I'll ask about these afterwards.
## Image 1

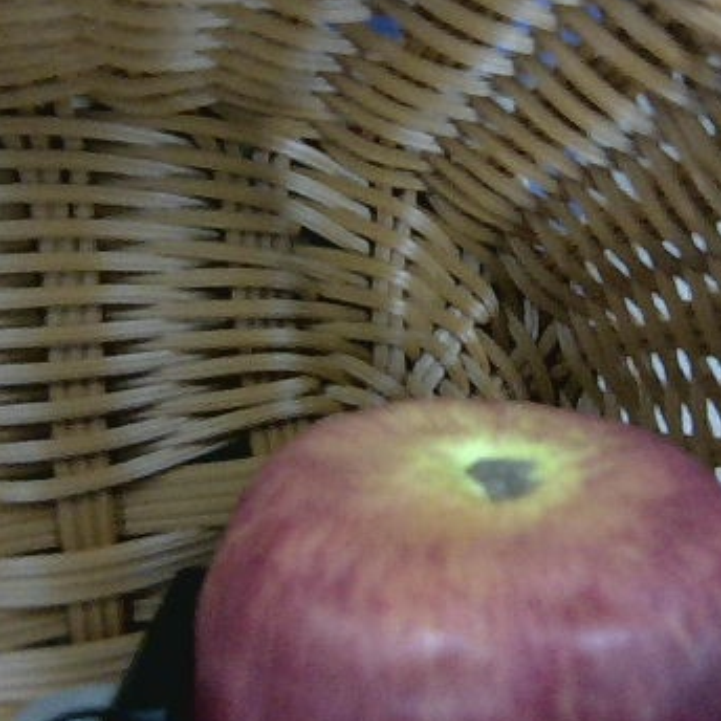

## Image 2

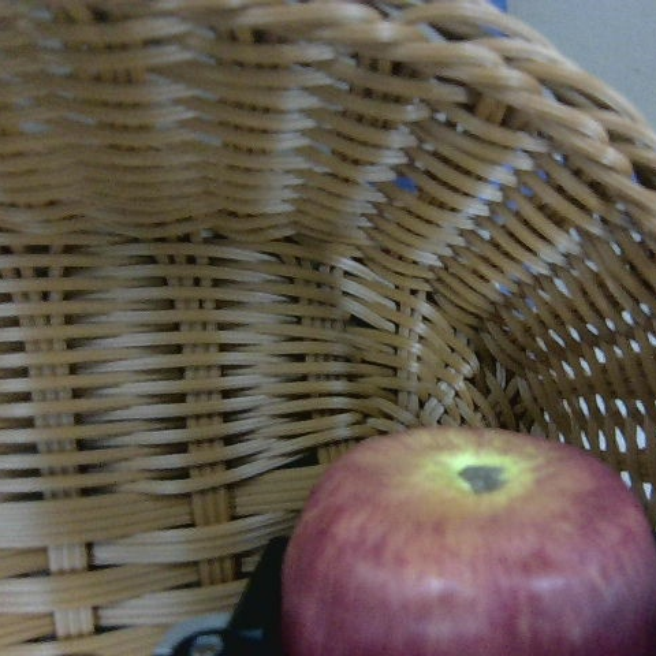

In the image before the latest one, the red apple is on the right.
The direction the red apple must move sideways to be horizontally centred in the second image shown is left.
